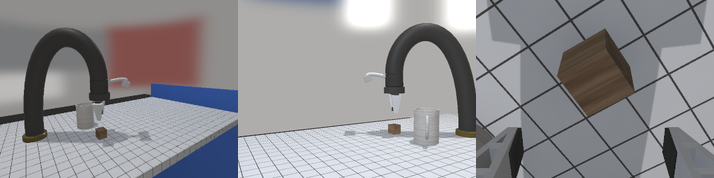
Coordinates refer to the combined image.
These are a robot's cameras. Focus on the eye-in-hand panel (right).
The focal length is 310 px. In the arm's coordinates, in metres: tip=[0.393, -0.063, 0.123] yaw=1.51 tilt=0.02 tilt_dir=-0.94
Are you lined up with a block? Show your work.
Block: pixel (596, 73)
Going straight down, the gripper lands at: (595, 84)
Error right in the image ≈ 0.001 m
Error up in the image ≈ 0.008 m
Image right, in the arm's axes = (cos(yaw), sin(yaw)) = (cos(1.51), sin(1.51)) = (0.061, 0.998)
Image up, in the arm's axes = (-sin(yaw), cos(yaw)) = (-0.998, 0.061)
Move = error right · image right + error up · image up = 0.001 · (0.061, 0.998) + 0.008 · (-0.998, 0.061) = (-0.008, 0.001) m
New position = tip + move = (0.393, -0.063) + (-0.008, 0.001) = (0.385, -0.062) m
Distance to move = √((-0.008)² + 0.001²) = 0.008 m
Lined up (within 0.02 m)? 0.008 < 0.02, so yes
